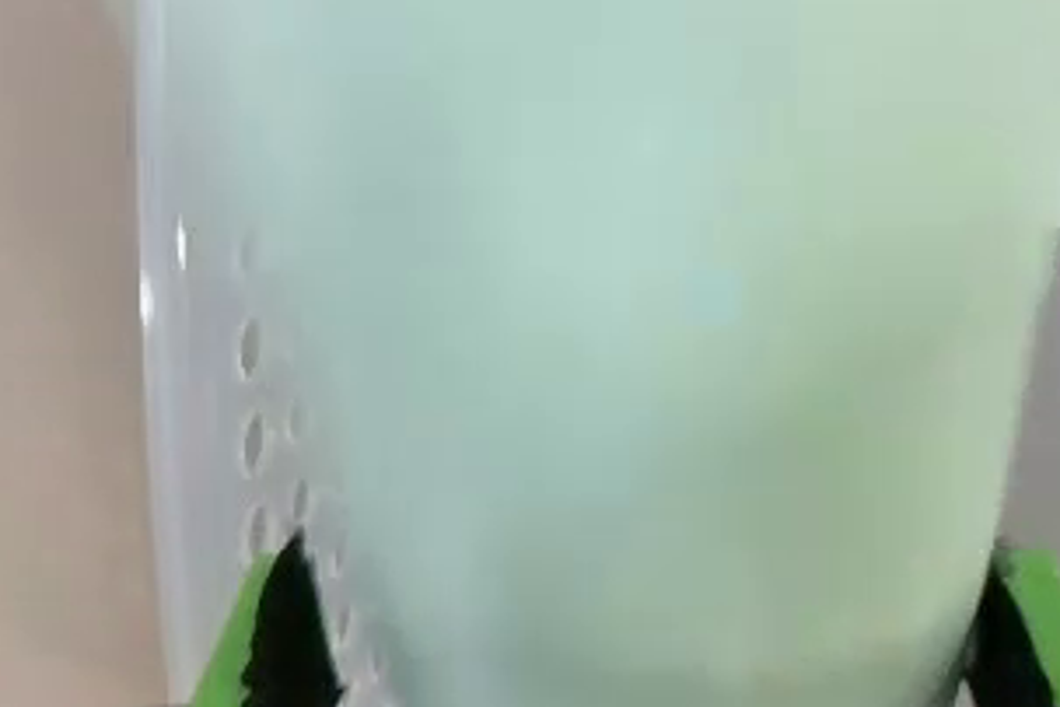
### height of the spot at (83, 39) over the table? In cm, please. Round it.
0 cm

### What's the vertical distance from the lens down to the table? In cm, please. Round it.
20 cm

